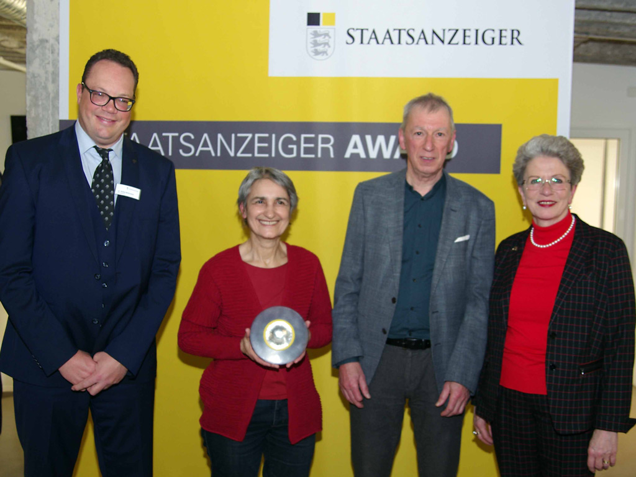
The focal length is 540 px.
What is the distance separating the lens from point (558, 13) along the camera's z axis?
10.0ft

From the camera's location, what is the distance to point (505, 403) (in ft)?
6.94

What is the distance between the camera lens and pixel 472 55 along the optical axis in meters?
3.11

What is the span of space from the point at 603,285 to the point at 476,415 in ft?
2.52

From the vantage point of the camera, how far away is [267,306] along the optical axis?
215cm

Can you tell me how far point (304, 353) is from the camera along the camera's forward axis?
2066mm

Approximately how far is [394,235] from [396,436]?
2.86 feet

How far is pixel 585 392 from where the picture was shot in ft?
6.50

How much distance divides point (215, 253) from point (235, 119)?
2.66 feet

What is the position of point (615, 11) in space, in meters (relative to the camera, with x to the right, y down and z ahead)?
(3.13, -2.39, 5.69)

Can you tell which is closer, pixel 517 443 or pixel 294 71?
pixel 517 443

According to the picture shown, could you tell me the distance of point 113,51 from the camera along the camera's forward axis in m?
2.12

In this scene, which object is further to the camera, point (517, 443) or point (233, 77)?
point (233, 77)

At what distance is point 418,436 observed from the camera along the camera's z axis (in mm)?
2328

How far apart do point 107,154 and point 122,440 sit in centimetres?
113

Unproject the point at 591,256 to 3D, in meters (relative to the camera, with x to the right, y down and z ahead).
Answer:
(1.03, 0.07, 2.04)

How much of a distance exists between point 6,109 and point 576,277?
7.24 metres

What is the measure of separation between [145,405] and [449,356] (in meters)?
1.25

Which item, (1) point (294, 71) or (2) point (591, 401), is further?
(1) point (294, 71)

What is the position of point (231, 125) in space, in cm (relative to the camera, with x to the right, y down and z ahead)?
(-51, -67, 320)

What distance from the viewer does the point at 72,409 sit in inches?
80.4
